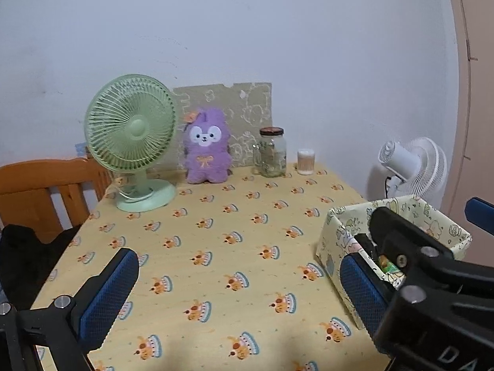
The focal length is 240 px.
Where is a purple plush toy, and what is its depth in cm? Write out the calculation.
Position in the image: (205, 146)
Edges: (205, 109), (209, 182)
Span in pixels = √((209 - 205)² + (182 - 109)²) = 73 px
Actual span ≈ 22.5 cm
Distance from the camera = focal length × actual span / span in pixels = 240 × 22.5 / 73 = 74.0 cm
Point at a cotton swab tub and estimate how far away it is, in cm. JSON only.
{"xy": [306, 161], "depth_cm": 72.4}
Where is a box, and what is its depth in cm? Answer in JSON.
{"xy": [334, 252], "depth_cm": 30.9}
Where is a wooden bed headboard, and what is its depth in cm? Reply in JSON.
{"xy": [34, 193], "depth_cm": 69.9}
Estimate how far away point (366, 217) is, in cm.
34.5
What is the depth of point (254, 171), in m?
0.781
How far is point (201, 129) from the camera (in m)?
0.698
